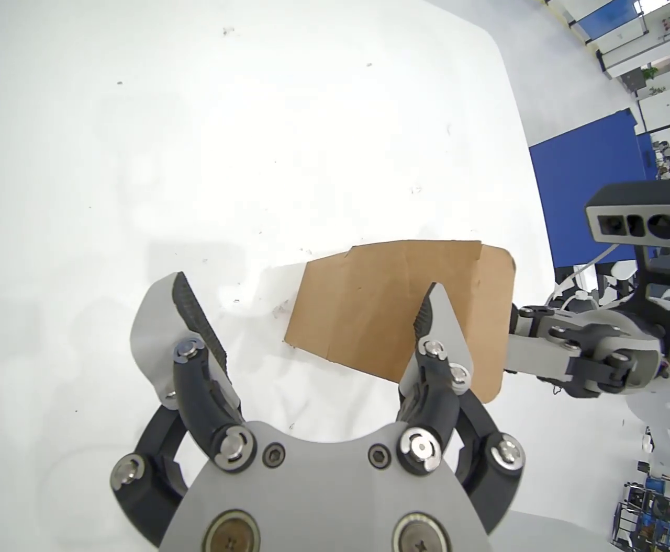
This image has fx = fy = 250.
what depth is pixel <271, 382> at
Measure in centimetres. About 22.0 cm.
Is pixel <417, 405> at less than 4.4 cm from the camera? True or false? false
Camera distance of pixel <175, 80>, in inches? Its depth is about 7.8 in.
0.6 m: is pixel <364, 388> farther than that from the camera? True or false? false
